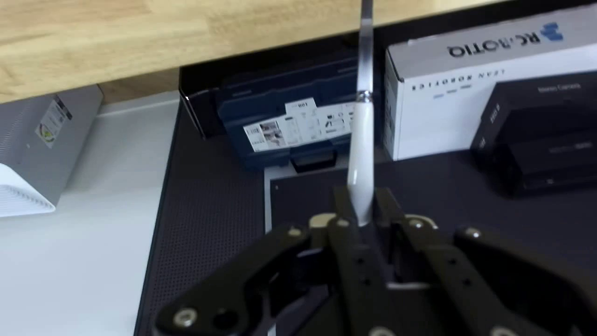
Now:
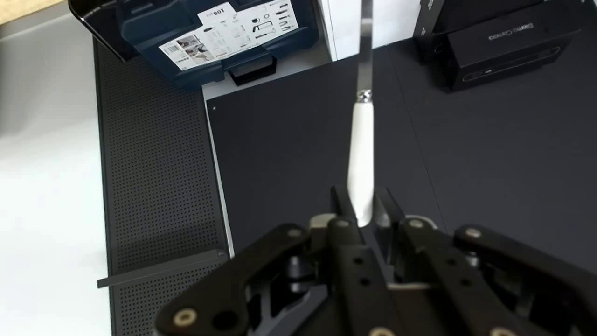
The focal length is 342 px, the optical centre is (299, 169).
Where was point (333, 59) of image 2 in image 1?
[394, 158]
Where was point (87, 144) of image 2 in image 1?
[146, 209]
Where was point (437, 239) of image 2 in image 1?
on the gripper
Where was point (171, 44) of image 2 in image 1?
[254, 126]
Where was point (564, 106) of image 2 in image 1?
out of view
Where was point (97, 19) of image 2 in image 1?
[198, 100]
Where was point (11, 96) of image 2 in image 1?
[91, 160]
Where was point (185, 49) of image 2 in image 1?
[264, 133]
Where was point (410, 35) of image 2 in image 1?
[468, 147]
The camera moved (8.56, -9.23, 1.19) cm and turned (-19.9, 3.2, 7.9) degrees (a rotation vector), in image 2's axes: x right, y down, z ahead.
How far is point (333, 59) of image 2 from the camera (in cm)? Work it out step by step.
In image 1: (394, 158)
Lens distortion: small
Corrected for the turn = (394, 158) rotated by (19.9, -3.2, -7.9) degrees = (369, 21)
Shift in y = 21 − 59 = -38 px
Pixels from centre = 21 − 169 = -148 px
Depth = (focal length × move down − pixels from centre × move ahead) ÷ shift = (342 × (-9.23) − (-148) × 1.19) ÷ (-38) = (-3156.66 − (-176.12)) ÷ (-38) = -2980.54 ÷ (-38) = 78.4 cm
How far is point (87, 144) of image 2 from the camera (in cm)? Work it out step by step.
In image 1: (146, 209)
Lens distortion: small
Corrected for the turn = (146, 209) rotated by (19.9, -3.2, -7.9) degrees = (120, 112)
Shift in x = 120 − 87 = 33 px
Pixels from centre = 120 − 299 = -179 px
Depth = (focal length × move right − pixels from centre × move ahead) ÷ shift = (342 × 8.56 − (-179) × 1.19) ÷ 33 = (2927.52 − (-213.01)) ÷ 33 = 3140.53 ÷ 33 = 95.2 cm
